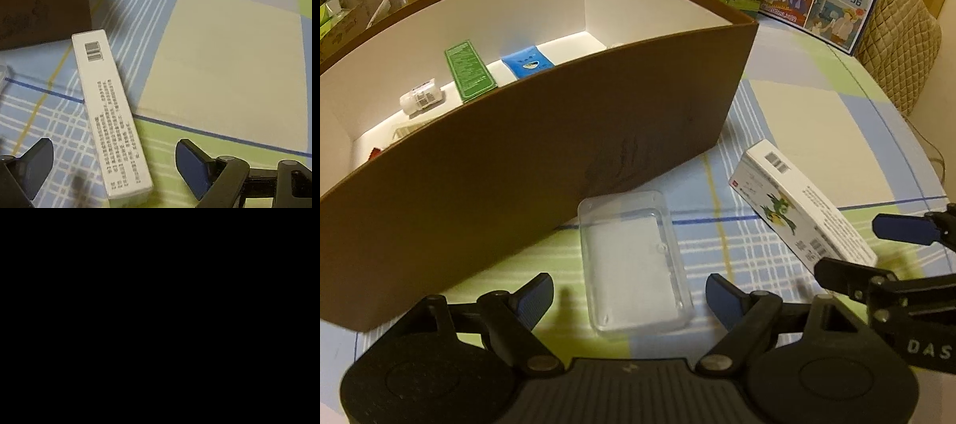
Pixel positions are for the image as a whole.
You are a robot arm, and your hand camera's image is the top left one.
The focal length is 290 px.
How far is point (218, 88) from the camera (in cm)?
23.2
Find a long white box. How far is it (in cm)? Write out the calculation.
Position in the image: (111, 113)
Edges: (89, 123), (131, 112)
Size in the image = √((131 - 89)² + (123 - 112)²) = 43 px
True size ≈ 2.7 cm
Depth = focal length × true size / size in the image = 290 × 2.7 / 43 = 18.2 cm
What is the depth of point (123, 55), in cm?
25.7
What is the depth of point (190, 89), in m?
0.23
